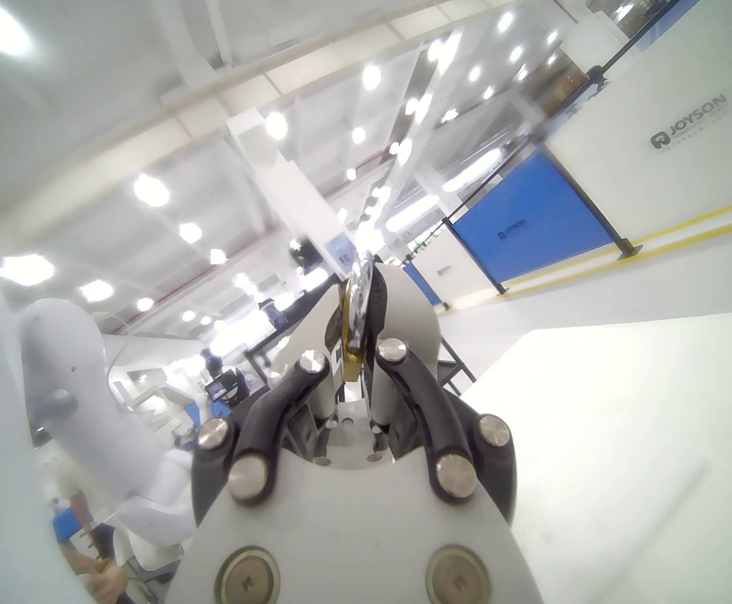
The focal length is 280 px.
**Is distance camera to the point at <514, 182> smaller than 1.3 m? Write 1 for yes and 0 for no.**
0

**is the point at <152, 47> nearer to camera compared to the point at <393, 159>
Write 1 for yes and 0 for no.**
1

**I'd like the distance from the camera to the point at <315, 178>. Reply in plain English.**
Roughly 4.94 m from the viewpoint.

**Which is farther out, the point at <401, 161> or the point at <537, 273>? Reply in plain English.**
The more distant is the point at <401, 161>.

